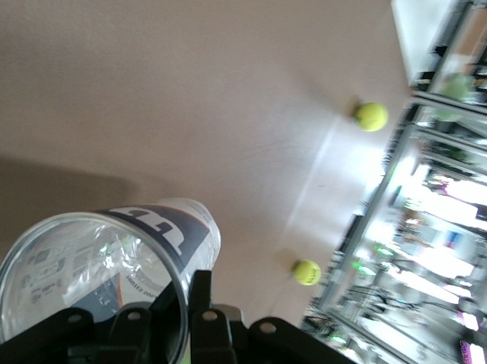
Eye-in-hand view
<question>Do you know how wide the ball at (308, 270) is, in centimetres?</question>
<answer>7.2</answer>
